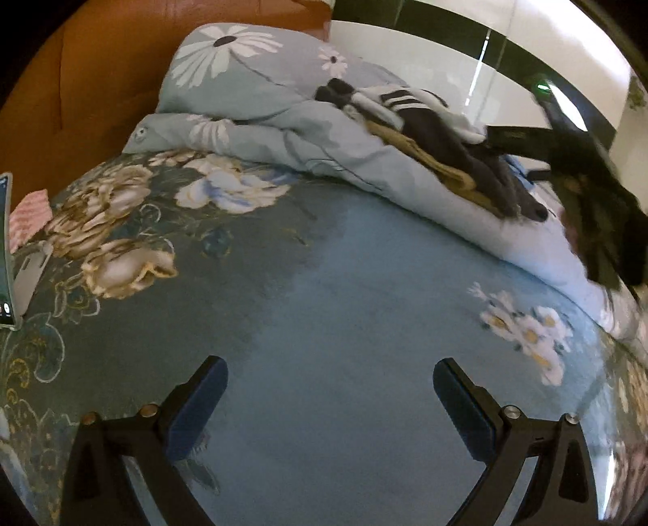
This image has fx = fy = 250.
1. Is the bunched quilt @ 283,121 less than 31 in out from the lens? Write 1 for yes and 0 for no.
1
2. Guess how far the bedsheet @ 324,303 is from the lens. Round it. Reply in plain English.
The bedsheet @ 324,303 lies at roughly 8 in from the camera.
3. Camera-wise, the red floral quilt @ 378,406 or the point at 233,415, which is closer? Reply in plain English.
The camera can't see the red floral quilt from here.
